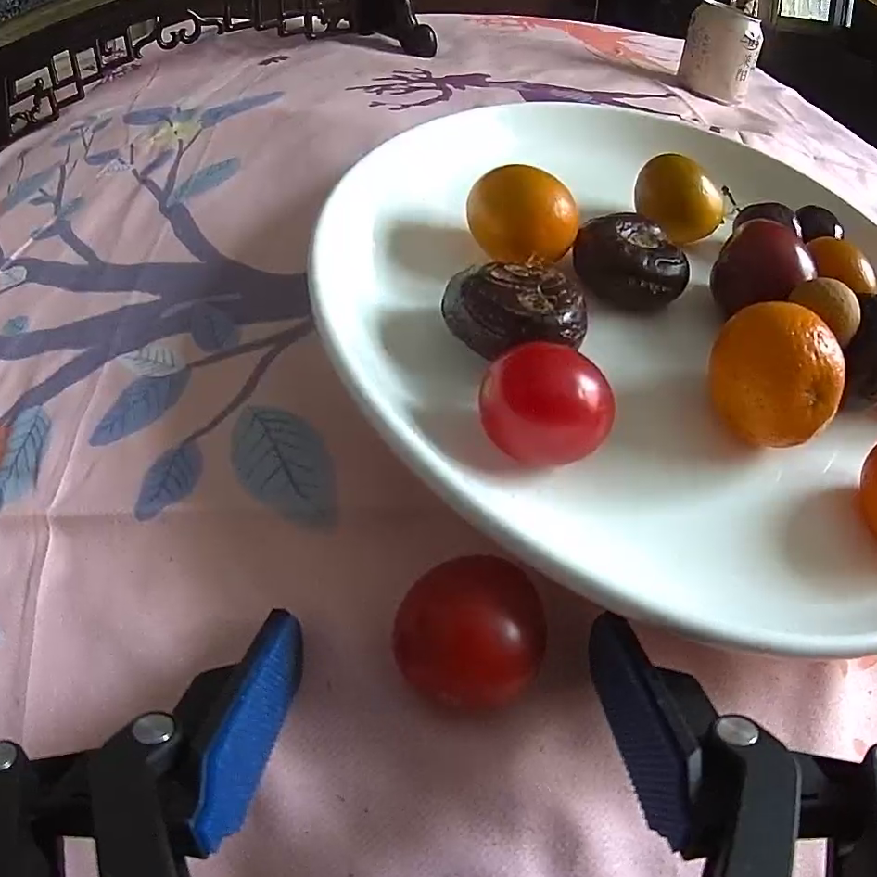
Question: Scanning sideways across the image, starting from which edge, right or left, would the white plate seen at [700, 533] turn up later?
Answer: left

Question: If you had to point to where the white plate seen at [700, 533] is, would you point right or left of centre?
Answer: right

